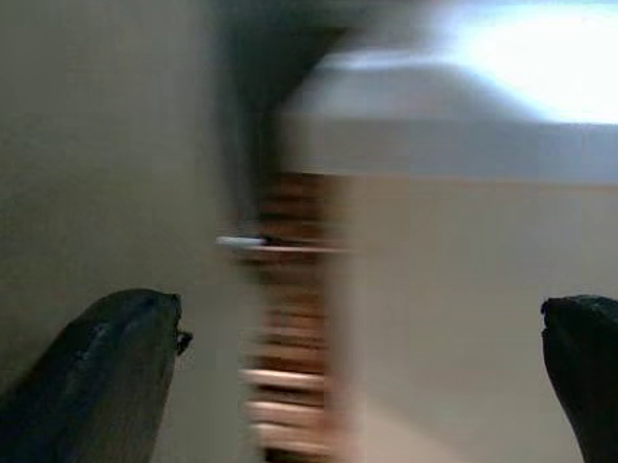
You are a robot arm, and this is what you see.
The depth of the surface at (109, 401) is seven centimetres.
The distance from the camera to the surface at (358, 181) minus the distance to the surface at (75, 438) comes out to twenty-six centimetres.
Of the surface at (370, 436) and the surface at (20, 218), the one in front from the camera's view is the surface at (20, 218).
The camera is separated from the surface at (61, 360) by seven centimetres.
A straight line from the surface at (61, 360) to the surface at (20, 218) would be four centimetres long.
The actual distance between the surface at (370, 436) and the surface at (358, 181) is close to twenty-four centimetres.
distance from the surface at (109, 401) to the surface at (75, 438) is roughly one centimetre
The surface at (19, 395) appears at a camera distance of seven centimetres.
